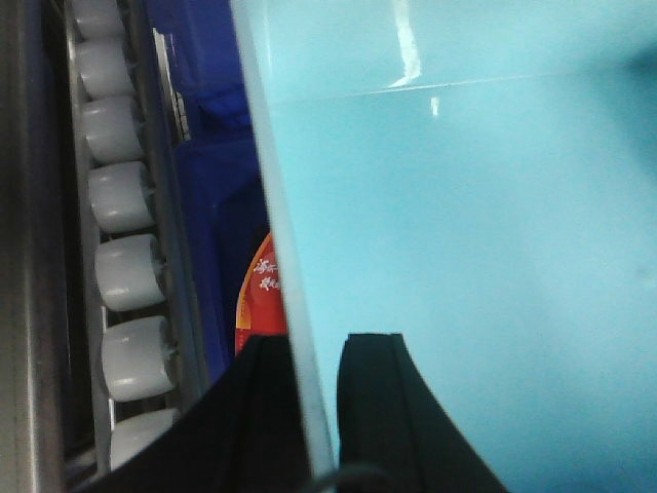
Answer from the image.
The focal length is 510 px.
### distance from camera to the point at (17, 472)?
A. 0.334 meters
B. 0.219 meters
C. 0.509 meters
B

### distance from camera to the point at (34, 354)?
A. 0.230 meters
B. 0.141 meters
A

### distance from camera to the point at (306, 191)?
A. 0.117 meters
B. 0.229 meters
B

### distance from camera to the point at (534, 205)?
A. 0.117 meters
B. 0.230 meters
B

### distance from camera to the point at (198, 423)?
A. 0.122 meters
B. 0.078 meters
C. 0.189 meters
B

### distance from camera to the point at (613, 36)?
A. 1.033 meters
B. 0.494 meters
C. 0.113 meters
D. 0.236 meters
D

